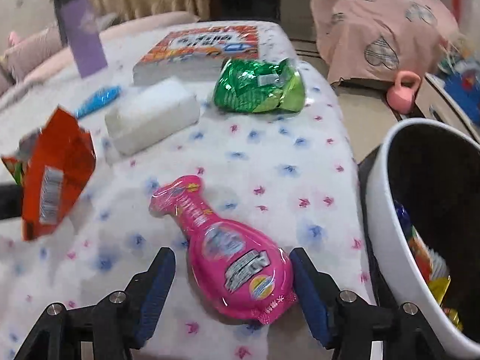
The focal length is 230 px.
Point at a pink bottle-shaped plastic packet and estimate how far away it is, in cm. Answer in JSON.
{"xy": [230, 254], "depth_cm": 10.7}
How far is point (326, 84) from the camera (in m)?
0.25
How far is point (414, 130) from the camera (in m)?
0.14
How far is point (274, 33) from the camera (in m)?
0.38
